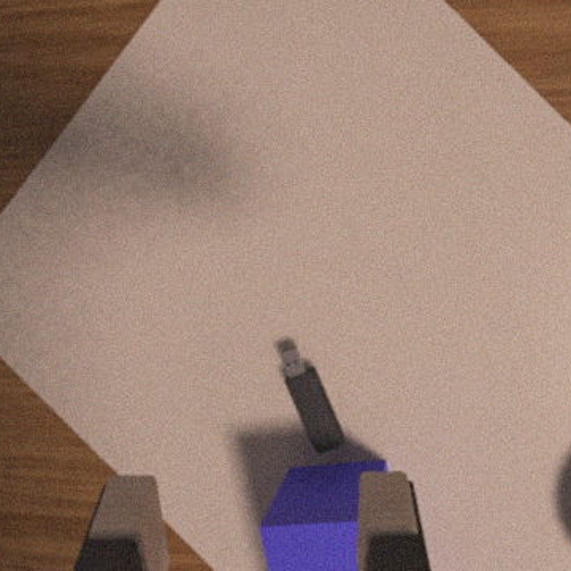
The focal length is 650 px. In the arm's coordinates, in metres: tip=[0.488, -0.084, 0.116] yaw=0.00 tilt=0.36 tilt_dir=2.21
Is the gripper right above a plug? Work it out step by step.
Plug: at (311, 403)
Going straight down, the gripper lands at: (363, 319)
Error right in the picture ≈ -0.022 m
Error up in the picture ≈ -0.038 m
Picture right, in the arm's axes = (cos(yaw), sin(yaw)) = (cos(0.00), sin(0.00)) = (1.000, 0.000)
Picture up, in the arm's axes = (-sin(yaw), cos(yaw)) = (0.000, 1.000)
Move = error right × picture right + error up × picture up = -0.022 × (1.000, 0.000) + (-0.038) × (0.000, 1.000) = (-0.022, -0.038) m
New position = tip + move = (0.488, -0.084) + (-0.022, -0.038) = (0.466, -0.122) m
Distance to move = √((-0.022)² + (-0.038)²) = 0.044 m
Lined up (within 0.02 m)? 0.044 ≥ 0.02, so no
